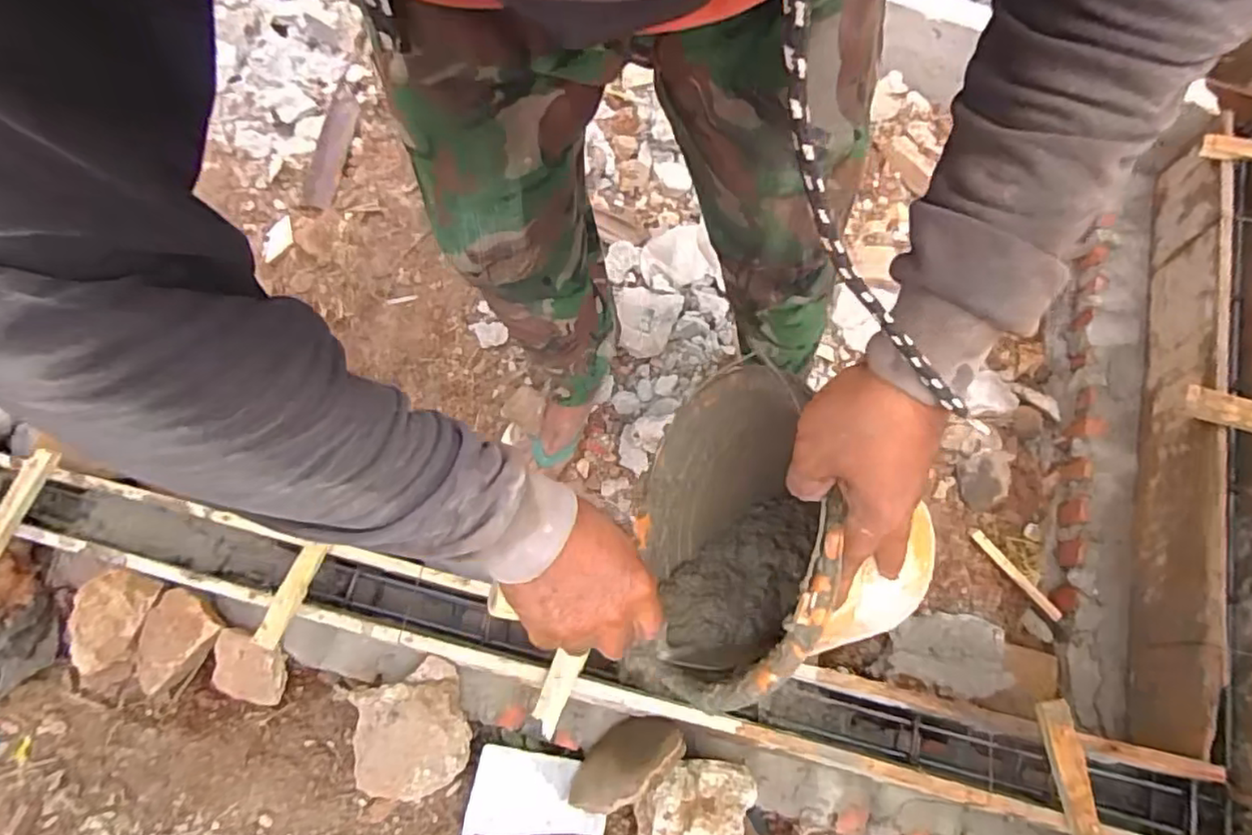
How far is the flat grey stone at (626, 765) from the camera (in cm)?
93.2
